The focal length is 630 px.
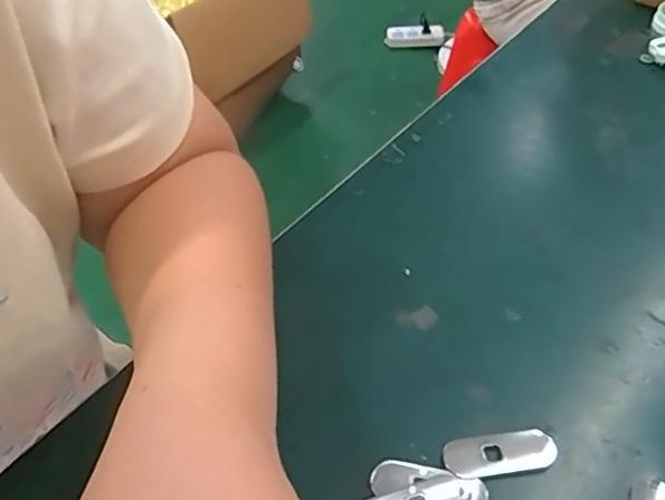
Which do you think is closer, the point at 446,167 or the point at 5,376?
the point at 5,376

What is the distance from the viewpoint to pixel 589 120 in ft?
1.46

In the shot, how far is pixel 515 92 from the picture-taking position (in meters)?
0.48

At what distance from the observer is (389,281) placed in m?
0.36

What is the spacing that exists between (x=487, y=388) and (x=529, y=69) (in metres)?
0.29

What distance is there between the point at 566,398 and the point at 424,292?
93mm

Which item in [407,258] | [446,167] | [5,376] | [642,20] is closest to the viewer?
[5,376]

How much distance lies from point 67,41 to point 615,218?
319mm

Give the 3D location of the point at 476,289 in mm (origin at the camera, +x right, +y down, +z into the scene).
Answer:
(82, 22, 352)

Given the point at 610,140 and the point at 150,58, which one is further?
the point at 610,140

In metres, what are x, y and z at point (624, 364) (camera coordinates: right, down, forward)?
(0.149, 0.058, 0.315)

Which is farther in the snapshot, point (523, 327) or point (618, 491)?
point (523, 327)

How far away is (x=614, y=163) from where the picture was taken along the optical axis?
418 mm

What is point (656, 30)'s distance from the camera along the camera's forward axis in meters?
0.50

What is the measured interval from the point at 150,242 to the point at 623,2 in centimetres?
50.1

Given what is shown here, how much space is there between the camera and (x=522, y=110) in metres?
0.47

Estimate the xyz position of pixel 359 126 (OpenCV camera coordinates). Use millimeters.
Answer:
(71, -320, 1621)

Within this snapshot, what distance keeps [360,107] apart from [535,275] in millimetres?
1337

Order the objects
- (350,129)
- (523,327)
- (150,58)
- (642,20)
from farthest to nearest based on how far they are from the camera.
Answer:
(350,129)
(642,20)
(523,327)
(150,58)

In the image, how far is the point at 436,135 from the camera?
44.5cm

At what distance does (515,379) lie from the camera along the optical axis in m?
0.31

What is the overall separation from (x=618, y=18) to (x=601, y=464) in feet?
1.36

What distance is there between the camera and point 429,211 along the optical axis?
399mm
